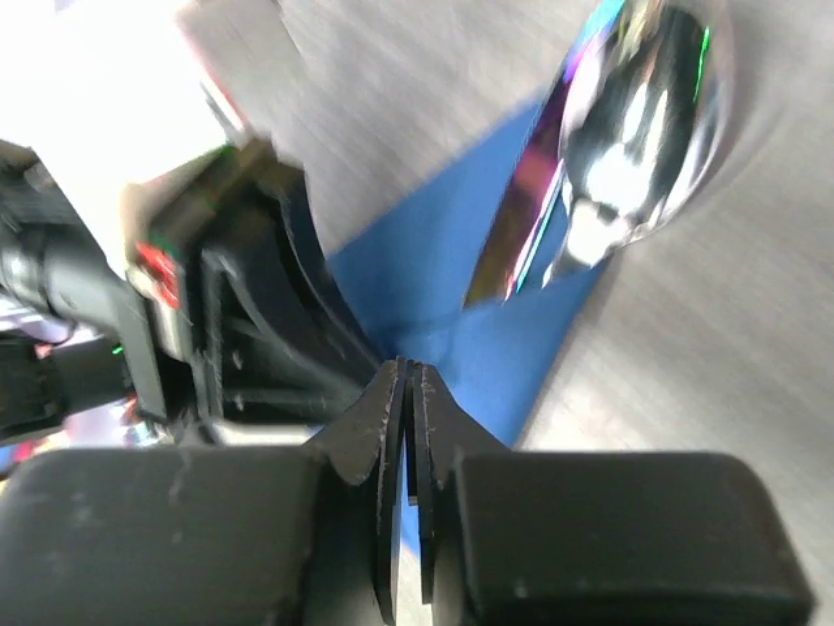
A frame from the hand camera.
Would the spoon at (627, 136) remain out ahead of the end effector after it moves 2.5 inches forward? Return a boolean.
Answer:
false
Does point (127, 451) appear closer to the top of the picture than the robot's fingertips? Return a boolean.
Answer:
false
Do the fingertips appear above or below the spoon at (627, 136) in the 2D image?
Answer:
below
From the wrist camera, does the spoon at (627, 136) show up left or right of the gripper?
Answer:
right
